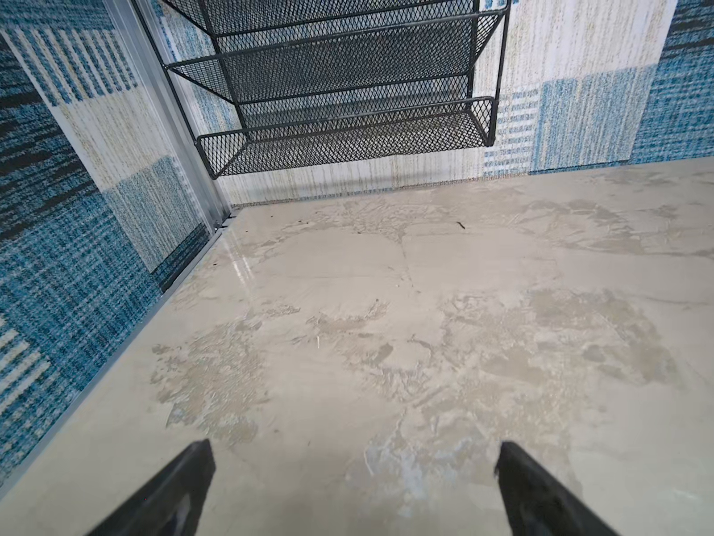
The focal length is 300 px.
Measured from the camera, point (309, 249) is 32.4 cm away.
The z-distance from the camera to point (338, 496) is 16.1 cm.
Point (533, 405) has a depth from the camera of 17.4 cm.
